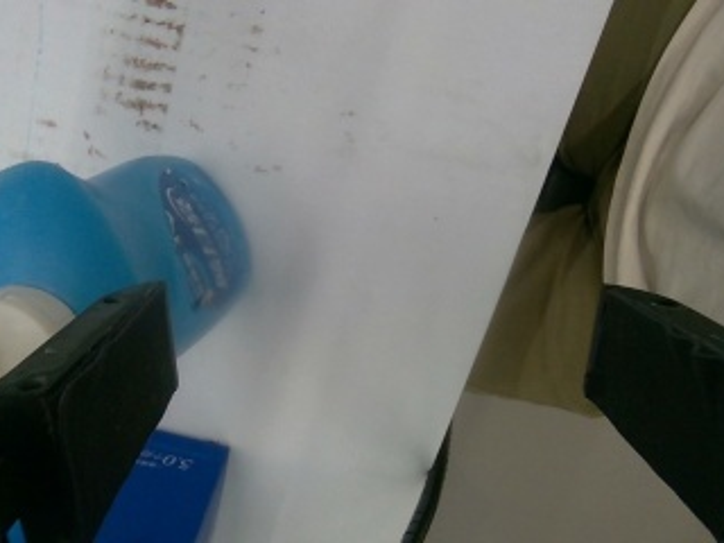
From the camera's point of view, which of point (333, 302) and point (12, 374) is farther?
point (333, 302)

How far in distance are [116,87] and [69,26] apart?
0.040m

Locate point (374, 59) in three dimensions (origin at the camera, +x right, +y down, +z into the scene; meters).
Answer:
(0.006, -0.119, 0.278)

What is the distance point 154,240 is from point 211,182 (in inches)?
4.72

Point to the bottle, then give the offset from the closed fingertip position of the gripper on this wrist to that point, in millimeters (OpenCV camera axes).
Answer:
(75, 238), offset (-83, -17, 20)

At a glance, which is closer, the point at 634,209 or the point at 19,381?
the point at 19,381

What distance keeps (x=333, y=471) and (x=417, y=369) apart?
0.093 metres

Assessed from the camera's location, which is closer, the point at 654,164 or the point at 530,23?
the point at 530,23

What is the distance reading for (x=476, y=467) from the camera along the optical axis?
41.61 inches

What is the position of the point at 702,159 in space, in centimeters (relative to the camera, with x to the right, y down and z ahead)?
(21.3, -7.0, 32.0)

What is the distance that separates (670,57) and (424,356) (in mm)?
259

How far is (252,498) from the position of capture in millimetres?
338

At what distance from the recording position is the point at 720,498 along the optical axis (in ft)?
0.234

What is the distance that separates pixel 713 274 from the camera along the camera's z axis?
1.054ft

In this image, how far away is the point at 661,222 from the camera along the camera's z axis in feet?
1.154

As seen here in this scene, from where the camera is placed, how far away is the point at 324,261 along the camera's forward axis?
11.90 inches

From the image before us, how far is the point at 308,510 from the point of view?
0.342 m

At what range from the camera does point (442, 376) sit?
0.325 metres
